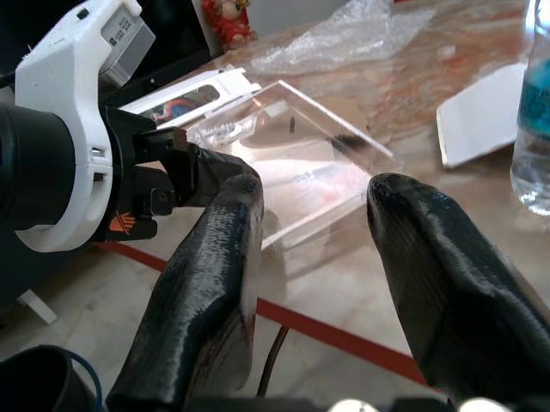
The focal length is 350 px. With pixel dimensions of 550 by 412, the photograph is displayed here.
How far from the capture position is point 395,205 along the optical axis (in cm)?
7.8

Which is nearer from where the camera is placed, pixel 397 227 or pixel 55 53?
pixel 397 227

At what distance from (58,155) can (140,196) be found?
0.119 ft

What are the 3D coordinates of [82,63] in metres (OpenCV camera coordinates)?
(-0.073, -0.052, 0.133)

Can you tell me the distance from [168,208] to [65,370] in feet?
2.80

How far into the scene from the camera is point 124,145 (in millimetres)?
145

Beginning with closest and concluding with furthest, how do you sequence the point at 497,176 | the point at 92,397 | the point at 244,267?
the point at 244,267 < the point at 497,176 < the point at 92,397

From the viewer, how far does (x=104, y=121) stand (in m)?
0.14

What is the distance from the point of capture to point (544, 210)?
0.588 ft

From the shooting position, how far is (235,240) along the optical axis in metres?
0.06

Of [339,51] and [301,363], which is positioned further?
[301,363]

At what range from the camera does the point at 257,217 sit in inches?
3.22

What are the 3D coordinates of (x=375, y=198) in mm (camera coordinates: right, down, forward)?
(27, 0, 89)

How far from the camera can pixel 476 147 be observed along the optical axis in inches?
8.78

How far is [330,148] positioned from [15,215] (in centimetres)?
21.4

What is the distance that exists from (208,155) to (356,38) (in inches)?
17.48

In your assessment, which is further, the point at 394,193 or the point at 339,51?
the point at 339,51

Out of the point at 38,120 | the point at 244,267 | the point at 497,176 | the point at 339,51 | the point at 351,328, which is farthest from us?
the point at 339,51

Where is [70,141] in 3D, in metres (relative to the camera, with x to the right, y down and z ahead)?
(-0.075, -0.022, 0.129)

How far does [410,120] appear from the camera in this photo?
30.2cm

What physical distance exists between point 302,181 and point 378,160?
0.06m

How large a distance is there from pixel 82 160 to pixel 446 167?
0.21m

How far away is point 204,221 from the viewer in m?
0.07
